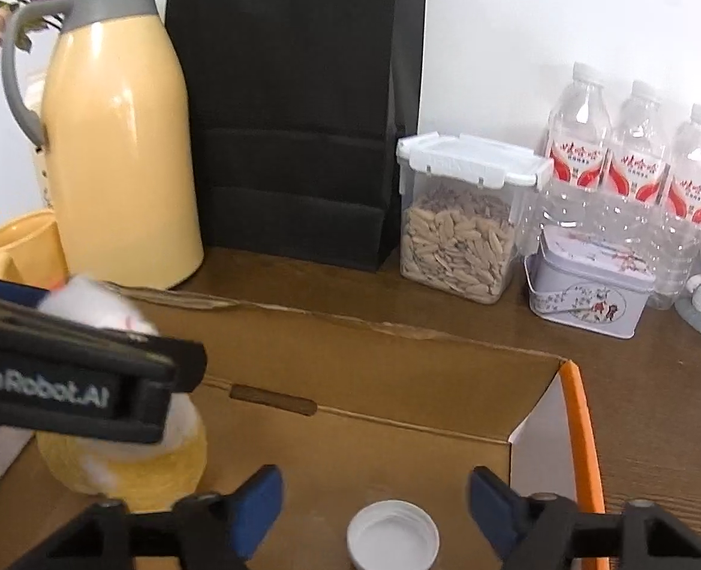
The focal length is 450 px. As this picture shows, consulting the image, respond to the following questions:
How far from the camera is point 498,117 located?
16.82 inches

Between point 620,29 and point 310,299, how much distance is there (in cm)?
40.9

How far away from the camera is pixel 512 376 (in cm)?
21.7

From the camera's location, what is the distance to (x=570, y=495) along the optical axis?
14.9 centimetres

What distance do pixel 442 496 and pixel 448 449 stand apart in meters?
0.032

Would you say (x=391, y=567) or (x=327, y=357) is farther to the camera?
(x=327, y=357)

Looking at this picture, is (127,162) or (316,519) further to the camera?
(127,162)

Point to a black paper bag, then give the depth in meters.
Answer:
(298, 104), 0.381 meters

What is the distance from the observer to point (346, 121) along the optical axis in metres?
0.370

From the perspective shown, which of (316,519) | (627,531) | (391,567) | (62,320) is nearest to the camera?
(627,531)

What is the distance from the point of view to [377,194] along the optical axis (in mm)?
391

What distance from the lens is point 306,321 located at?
0.773 ft

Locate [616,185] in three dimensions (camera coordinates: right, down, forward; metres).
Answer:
(0.248, -0.106, 0.365)

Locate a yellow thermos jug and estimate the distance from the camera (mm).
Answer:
(117, 152), 313 mm

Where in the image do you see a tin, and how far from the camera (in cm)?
(592, 290), 33.8 cm

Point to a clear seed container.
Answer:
(466,217)

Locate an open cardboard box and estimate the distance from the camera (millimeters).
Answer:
(580,416), 167 millimeters

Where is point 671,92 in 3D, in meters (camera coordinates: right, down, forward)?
(0.316, -0.217, 0.338)

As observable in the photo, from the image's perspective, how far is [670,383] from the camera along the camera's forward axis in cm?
29.4

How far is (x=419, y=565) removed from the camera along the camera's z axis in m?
0.158

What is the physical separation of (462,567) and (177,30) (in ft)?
1.682

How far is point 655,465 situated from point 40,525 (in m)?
0.380

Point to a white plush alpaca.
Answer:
(135, 458)
